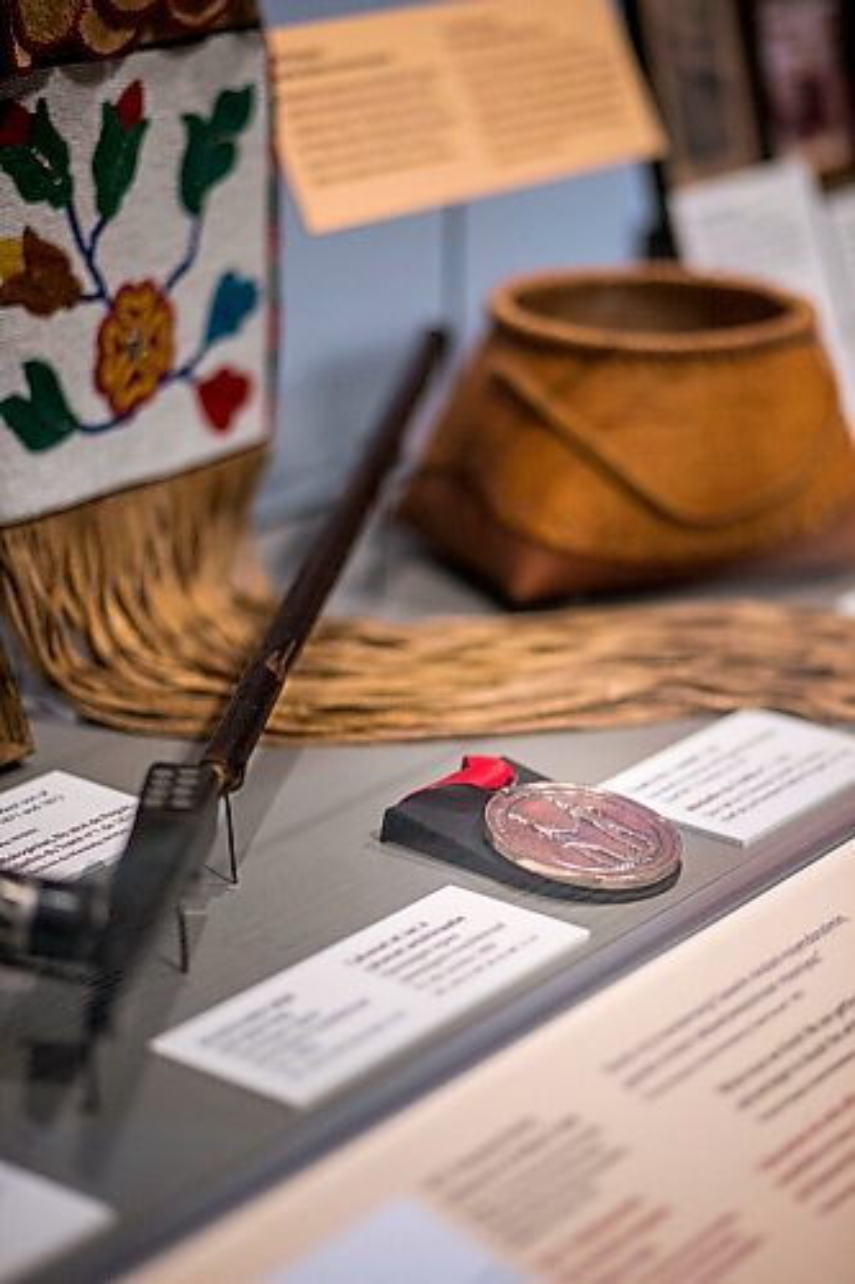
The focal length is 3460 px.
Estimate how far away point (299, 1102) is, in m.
1.199
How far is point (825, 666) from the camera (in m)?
1.563
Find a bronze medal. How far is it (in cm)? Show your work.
Position in the image: (584, 835)
Edge pixels: (486, 815), (679, 858)
Span in pixels = √((679 − 486)² + (858 − 815)²) = 198 px
Physical span ≈ 7.8 cm
Distance from the camera = focal length × physical span ÷ span in pixels = 3460 × 7.8 ÷ 198 = 136.3 cm
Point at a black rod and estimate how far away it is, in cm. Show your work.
Position in the image: (314, 581)
Edge pixels: (222, 781), (437, 329)
Span in pixels = √((437 − 222)² + (781 − 329)²) = 501 px
Physical span ≈ 21.1 cm
Distance from the camera = focal length × physical span ÷ span in pixels = 3460 × 21.1 ÷ 501 = 145.7 cm
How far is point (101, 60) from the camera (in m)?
1.456
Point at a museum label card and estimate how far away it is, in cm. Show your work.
Position in the image: (371, 995)
Edge pixels: (170, 1056), (581, 928)
Span in pixels = √((581 − 170)² + (1056 − 928)²) = 430 px
Physical span ≈ 15.6 cm
Distance from the camera = focal length × physical span ÷ span in pixels = 3460 × 15.6 ÷ 430 = 125.5 cm
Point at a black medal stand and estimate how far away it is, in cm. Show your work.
Position in the image: (471, 843)
Edge pixels: (388, 807), (666, 889)
Span in pixels = √((666 − 388)² + (889 − 807)²) = 290 px
Physical span ≈ 11.5 cm
Distance from the camera = focal length × physical span ÷ span in pixels = 3460 × 11.5 ÷ 290 = 137.2 cm
